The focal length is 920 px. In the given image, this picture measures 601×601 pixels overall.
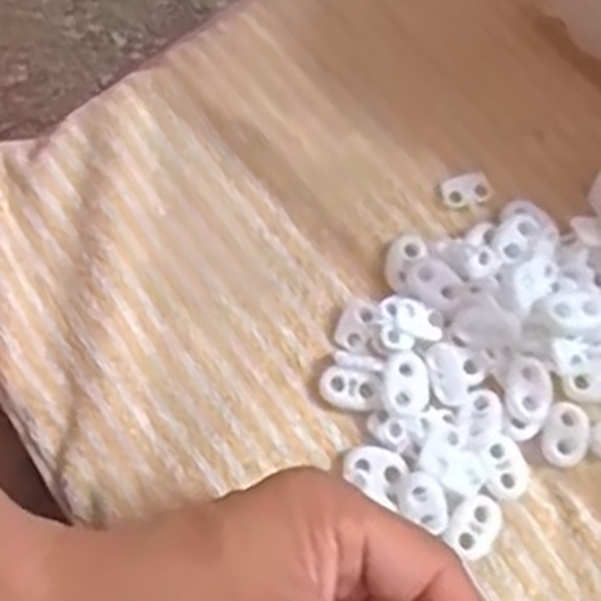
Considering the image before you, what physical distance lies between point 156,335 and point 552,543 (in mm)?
153

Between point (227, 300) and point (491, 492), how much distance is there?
0.112m

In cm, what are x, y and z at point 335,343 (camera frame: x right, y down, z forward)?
(1.2, 1.5, 33.9)

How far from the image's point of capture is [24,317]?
32.8 cm

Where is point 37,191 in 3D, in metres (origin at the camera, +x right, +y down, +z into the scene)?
(-0.100, -0.041, 0.340)

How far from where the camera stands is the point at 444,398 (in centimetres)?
33.1

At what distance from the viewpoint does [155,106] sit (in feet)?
1.160

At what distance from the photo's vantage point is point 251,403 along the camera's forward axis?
33.0cm

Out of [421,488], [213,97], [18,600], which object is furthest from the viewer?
[213,97]

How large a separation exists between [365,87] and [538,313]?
10.6 centimetres

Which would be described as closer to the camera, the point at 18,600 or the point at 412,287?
the point at 18,600

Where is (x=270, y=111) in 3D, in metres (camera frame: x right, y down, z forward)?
(-0.011, -0.073, 0.353)

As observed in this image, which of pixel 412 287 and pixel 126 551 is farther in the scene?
pixel 412 287

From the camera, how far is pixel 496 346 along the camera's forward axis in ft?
1.090

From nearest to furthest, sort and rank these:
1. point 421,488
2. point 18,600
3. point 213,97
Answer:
point 18,600 → point 421,488 → point 213,97

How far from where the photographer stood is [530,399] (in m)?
0.328

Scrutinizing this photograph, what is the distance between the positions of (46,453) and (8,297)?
0.057 metres

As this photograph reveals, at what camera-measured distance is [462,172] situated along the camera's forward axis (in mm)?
356

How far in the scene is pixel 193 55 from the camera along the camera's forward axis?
0.359m

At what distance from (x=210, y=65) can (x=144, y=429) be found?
143 millimetres

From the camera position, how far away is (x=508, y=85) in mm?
357

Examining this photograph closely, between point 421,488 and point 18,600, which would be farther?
point 421,488

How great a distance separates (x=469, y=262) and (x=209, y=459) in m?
0.115
